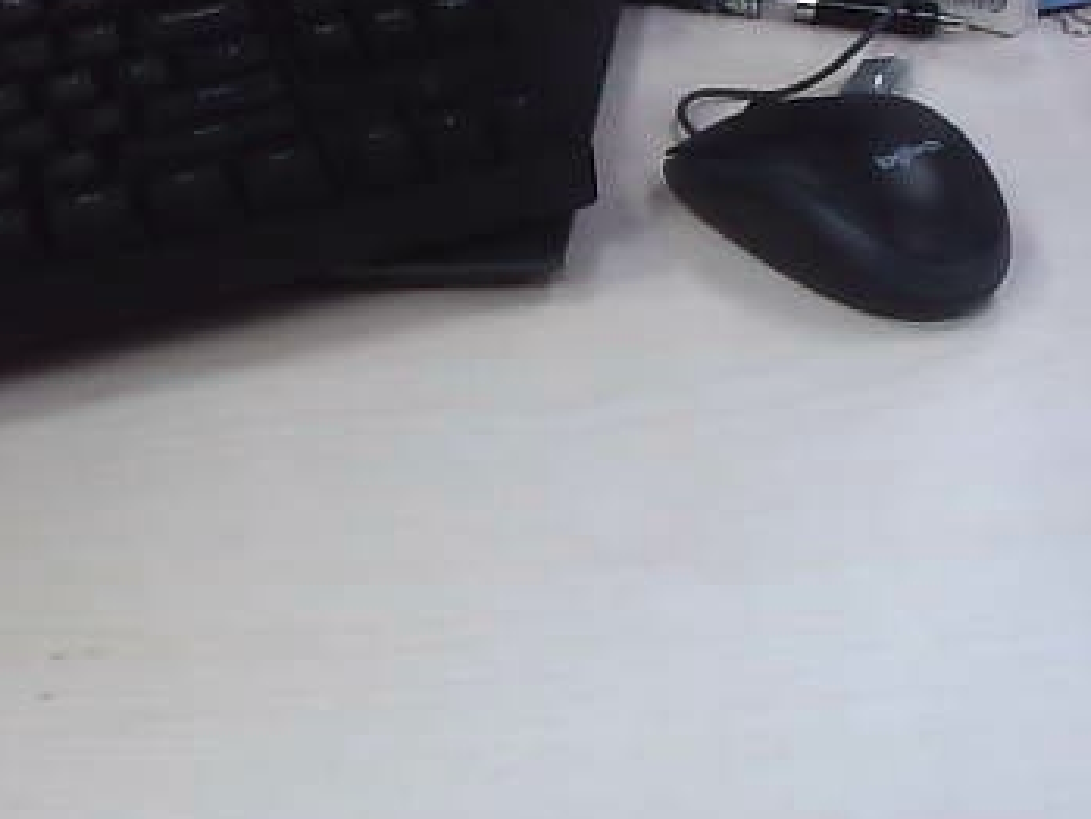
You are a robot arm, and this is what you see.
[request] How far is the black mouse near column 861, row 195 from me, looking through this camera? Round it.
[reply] I'd estimate 14 inches.
